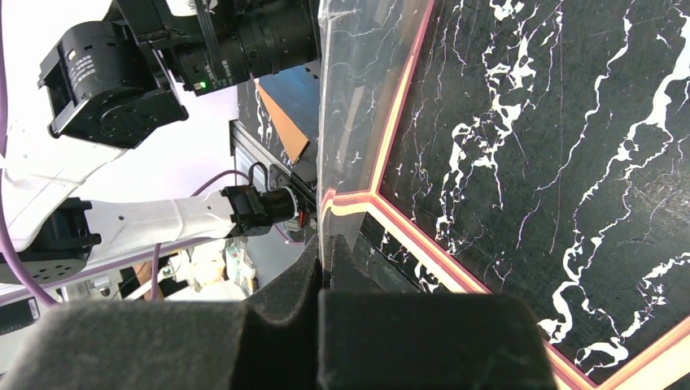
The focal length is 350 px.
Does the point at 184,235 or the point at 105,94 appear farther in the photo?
the point at 184,235

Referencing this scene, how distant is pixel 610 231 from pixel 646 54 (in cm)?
12.3

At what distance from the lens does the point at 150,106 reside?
0.256 metres

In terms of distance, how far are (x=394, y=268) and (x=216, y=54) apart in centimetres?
34.5

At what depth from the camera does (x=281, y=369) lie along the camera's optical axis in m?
0.052

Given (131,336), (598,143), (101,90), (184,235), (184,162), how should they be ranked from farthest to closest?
(184,162)
(184,235)
(598,143)
(101,90)
(131,336)

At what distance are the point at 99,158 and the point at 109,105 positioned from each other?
0.213 feet

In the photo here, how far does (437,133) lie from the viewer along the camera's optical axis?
370mm

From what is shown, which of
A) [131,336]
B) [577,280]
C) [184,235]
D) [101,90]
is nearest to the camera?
[131,336]

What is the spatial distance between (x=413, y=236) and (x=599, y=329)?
195 millimetres

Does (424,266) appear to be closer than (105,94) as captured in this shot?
No

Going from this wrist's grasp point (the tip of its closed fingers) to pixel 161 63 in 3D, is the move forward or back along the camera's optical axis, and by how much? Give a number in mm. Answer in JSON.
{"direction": "forward", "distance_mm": 99}

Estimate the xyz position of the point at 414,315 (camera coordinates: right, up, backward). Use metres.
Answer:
(0.006, -0.011, -0.033)

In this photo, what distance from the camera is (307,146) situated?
1.932ft

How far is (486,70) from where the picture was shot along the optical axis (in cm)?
30.9

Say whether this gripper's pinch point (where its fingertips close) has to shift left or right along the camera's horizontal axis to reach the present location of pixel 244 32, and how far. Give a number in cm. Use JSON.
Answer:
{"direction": "left", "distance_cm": 6.9}

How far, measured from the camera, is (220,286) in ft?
3.975

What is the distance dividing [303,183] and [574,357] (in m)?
0.467

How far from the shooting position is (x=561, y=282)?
0.987ft

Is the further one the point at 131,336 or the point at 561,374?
the point at 561,374

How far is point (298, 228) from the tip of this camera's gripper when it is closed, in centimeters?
54.0

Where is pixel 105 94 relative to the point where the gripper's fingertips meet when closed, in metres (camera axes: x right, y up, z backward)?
(-0.153, 0.087, -0.084)

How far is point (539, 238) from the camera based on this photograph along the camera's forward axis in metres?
0.308

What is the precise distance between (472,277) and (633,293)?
141 millimetres

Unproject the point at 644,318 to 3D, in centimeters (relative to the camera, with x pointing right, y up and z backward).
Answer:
(22.1, -8.9, -25.8)

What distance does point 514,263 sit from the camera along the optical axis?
0.332 meters

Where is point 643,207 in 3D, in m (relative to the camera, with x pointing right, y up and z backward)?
(0.207, -0.006, -0.243)
